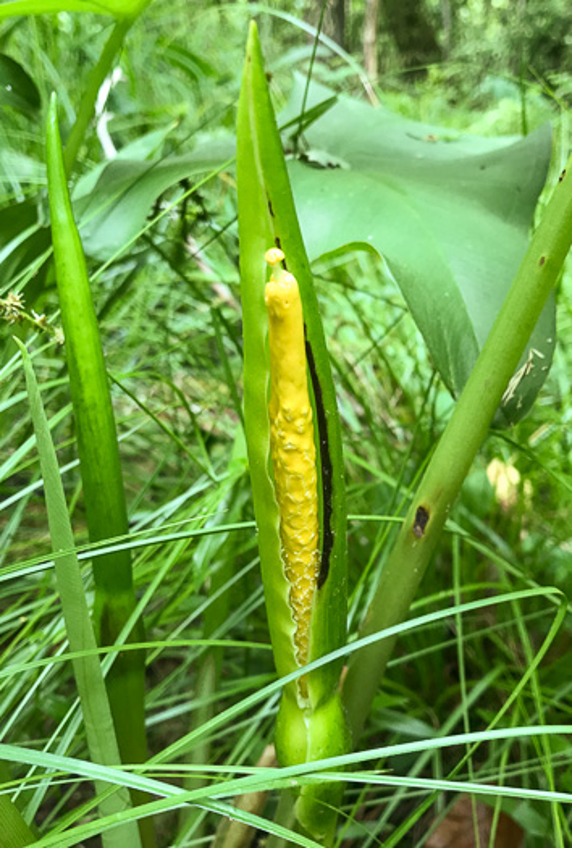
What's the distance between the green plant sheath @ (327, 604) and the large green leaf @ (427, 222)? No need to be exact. That's roughly 0.11 meters.
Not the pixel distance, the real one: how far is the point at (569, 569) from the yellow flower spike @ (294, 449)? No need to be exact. That's roughly 0.19 meters.
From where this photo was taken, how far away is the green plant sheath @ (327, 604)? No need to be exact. About 0.23 meters.
